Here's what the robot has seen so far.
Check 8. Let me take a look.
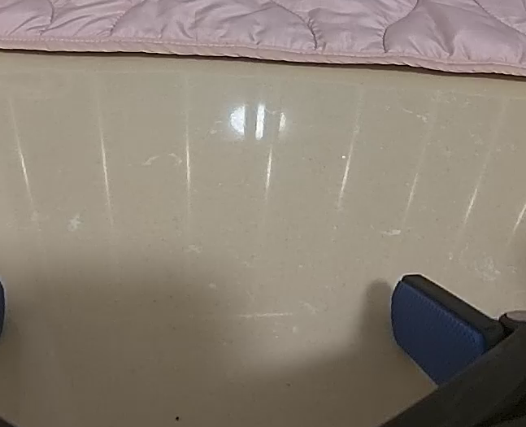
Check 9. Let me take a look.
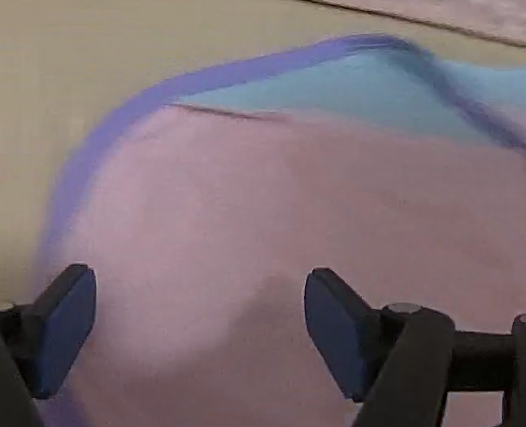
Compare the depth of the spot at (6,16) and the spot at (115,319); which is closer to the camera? The spot at (115,319), it seems.
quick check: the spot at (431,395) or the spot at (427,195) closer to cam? Closer: the spot at (431,395)
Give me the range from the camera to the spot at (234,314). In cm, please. Looks like 17.4 centimeters.
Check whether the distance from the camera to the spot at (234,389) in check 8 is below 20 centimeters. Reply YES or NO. YES
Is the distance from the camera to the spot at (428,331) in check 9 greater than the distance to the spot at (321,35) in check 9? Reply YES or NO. NO
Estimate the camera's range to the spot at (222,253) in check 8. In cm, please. About 17.4 centimeters.
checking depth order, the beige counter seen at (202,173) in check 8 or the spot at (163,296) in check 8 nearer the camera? It looks like the spot at (163,296) in check 8 is nearer.
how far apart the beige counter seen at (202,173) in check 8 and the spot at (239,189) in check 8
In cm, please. They're about 1.4 centimeters apart.
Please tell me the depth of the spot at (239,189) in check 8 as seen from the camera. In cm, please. 19.4 centimeters, roughly.
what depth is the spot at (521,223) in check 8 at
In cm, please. Its depth is about 19.2 centimeters.
